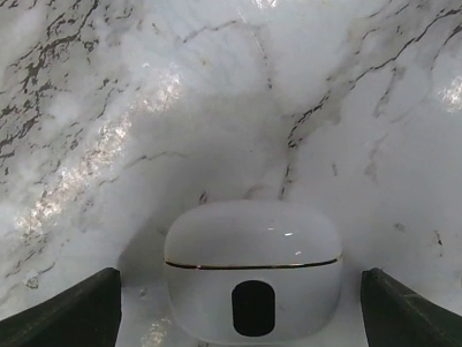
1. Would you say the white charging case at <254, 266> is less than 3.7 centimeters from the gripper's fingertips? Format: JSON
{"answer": true}
